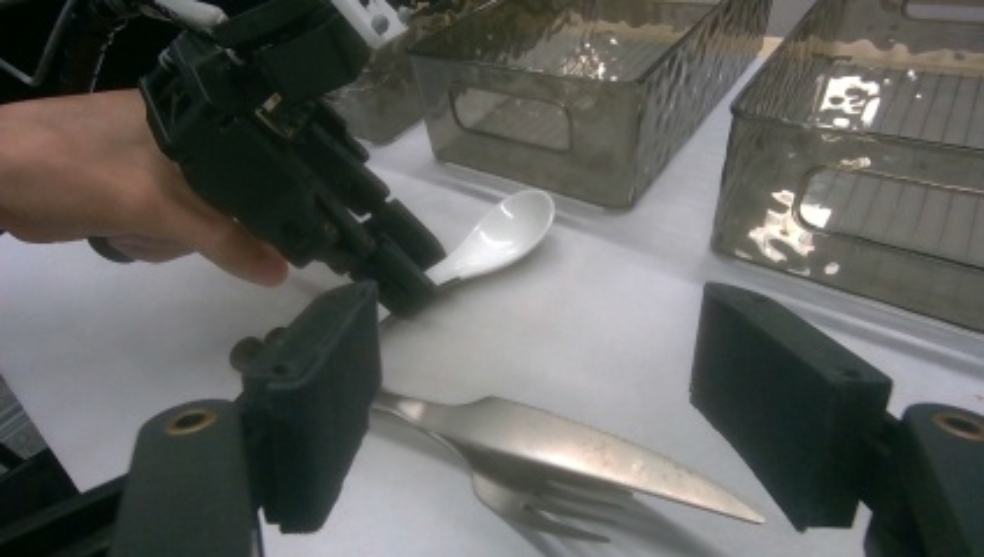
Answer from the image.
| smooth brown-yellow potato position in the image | not found |
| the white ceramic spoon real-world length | 6.8 cm |
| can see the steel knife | yes |
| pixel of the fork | (534, 507) |
